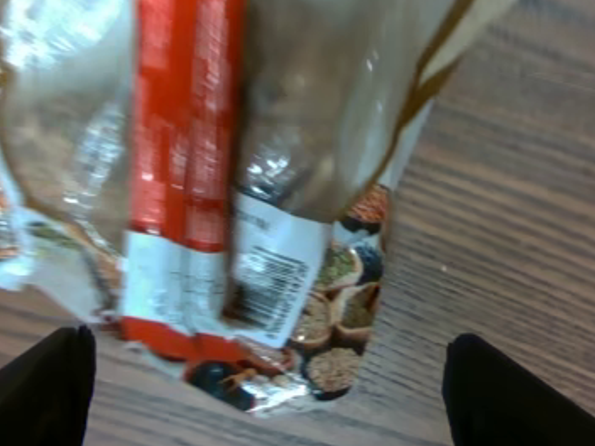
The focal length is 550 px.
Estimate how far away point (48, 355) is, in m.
0.080
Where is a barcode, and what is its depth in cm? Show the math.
Location: (271, 276)
Edge pixels: (237, 286), (295, 298)
Apparent span = sqrt((295 - 237)^2 + (298 - 286)^2) = 59 px
Physical span ≈ 1.5 cm
Distance = focal length * physical span / apparent span = 550 * 1.5 / 59 = 14.0 cm
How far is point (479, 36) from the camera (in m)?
0.142
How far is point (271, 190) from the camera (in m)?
0.131
